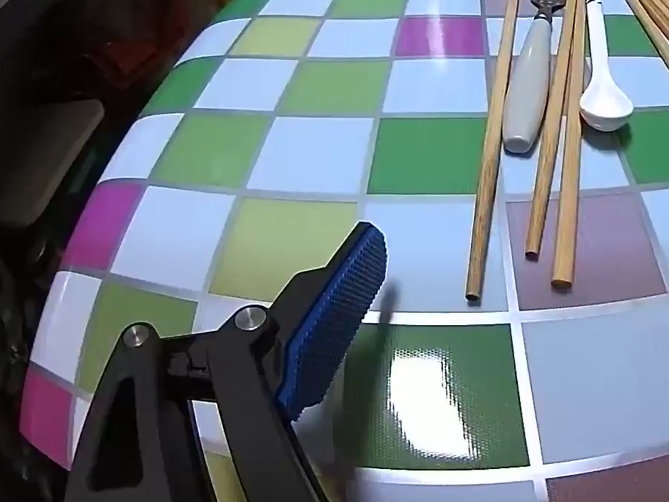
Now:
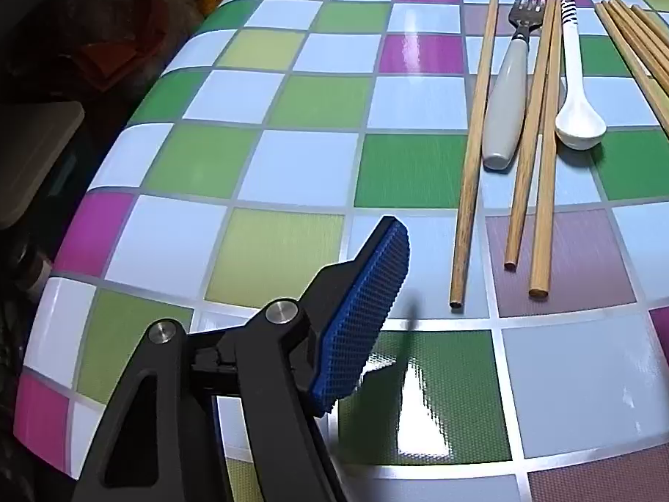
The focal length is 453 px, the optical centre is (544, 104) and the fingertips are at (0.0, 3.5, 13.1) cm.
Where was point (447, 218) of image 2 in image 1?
[464, 204]
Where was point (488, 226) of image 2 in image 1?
[509, 212]
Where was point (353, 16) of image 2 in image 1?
[370, 1]
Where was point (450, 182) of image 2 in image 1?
[469, 166]
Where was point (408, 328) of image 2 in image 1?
[423, 322]
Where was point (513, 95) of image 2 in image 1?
[536, 76]
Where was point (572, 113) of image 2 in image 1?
[598, 93]
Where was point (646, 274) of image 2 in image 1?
out of view
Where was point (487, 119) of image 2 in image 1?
[508, 101]
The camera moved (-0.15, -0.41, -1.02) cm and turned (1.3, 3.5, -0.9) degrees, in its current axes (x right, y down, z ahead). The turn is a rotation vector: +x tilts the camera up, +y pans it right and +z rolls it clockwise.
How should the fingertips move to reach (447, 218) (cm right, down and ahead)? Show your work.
In image 1: (464, 204)
Lens distortion: too large to triangulate
Depth ≈ 16.3 cm
Right of the camera ≈ -3.6 cm
Down from the camera ≈ 4.3 cm
From the fingertips = (right, down, depth) − fingertips = (-3.6, 4.3, 16.3) − (0.0, 3.5, 13.1) = (-3.6, 0.8, 3.2) cm
Would the fingertips close on that exact spot? no
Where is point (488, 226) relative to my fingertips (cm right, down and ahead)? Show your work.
In image 1: (509, 212)
Lens distortion: small
Without the rotation = (509, 212) rotated by (-1.3, -3.5, 0.9) degrees = (479, 223)
Shift in x = 479 − 488 = -9 px, too small to triangulate
Depth ≈ 16.3 cm
Right of the camera = (x − centre x) × depth / focal length = (488 − 544) × 16.3 / 453 = -2.0 cm
Down from the camera = (y − centre y) × depth / focal length = (226 − 104) × 16.3 / 453 = 4.4 cm
From the fingertips = (right, down, depth) − fingertips = (-2.0, 4.4, 16.3) − (0.0, 3.5, 13.1) = (-2.0, 0.9, 3.2) cm
Would the fingertips close on that exact spot? no
